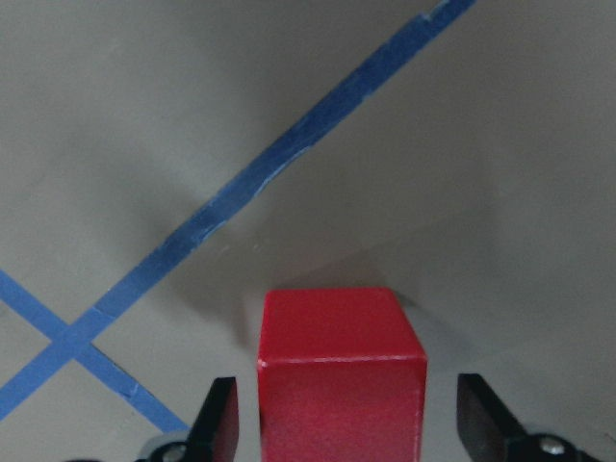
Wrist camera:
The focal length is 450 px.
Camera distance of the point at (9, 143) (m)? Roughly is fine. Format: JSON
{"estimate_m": 0.15}

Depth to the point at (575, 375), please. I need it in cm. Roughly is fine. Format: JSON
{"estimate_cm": 19}

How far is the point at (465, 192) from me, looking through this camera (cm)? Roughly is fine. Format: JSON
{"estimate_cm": 17}

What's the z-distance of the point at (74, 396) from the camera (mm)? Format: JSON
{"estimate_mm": 182}

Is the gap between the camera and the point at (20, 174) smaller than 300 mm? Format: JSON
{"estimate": true}

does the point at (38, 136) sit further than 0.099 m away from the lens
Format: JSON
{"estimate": true}

